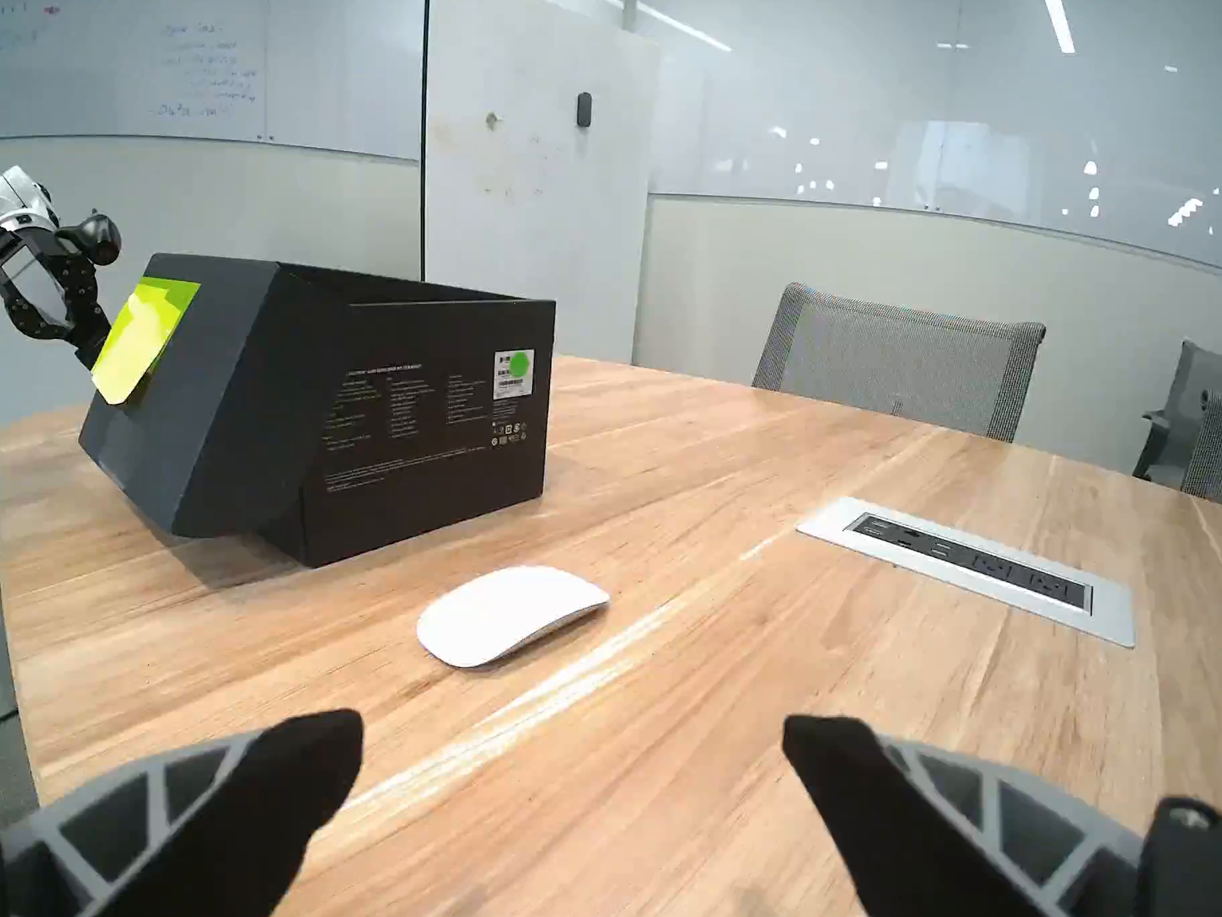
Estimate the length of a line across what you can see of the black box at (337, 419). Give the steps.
True size ≈ 28.7 cm
Endpoints: (135, 390), (544, 449)
Size in the image = √((544 - 135)² + (449 - 390)²) = 413 px
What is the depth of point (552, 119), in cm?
223.6
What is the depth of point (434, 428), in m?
0.433
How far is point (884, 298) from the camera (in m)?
2.390
